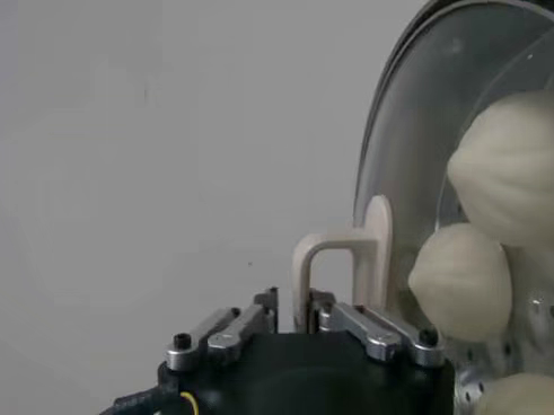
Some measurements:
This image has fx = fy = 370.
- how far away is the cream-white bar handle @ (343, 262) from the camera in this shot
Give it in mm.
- The camera is 502 millimeters from the cream-white bar handle @ (343, 262).
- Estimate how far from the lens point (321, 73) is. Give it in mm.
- Roughly 471 millimeters.
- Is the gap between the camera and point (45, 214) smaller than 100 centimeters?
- Yes
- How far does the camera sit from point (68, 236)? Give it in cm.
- Around 50.4 centimeters.
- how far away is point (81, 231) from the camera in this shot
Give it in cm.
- Maybe 50.1 centimeters.
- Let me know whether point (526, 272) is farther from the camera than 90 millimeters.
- Yes
